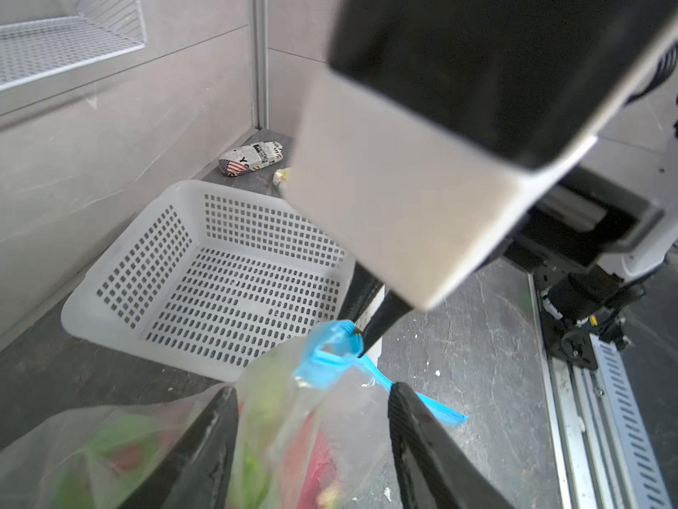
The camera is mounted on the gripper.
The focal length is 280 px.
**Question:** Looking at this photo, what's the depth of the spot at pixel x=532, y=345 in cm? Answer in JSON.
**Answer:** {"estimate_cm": 50.0}

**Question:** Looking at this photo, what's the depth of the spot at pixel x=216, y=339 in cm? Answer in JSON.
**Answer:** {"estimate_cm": 39.3}

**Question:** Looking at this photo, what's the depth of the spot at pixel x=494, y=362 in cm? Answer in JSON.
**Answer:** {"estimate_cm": 46.7}

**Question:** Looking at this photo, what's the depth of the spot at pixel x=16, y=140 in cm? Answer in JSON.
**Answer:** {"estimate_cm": 31.3}

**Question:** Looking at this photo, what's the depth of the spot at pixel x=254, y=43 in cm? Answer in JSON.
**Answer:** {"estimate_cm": 70.6}

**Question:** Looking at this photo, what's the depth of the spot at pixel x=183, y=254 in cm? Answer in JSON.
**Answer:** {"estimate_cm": 45.4}

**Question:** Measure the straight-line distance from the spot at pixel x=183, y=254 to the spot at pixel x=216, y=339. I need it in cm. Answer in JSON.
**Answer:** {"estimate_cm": 15.5}

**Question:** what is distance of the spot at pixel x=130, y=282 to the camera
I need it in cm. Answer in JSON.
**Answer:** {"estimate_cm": 35.7}

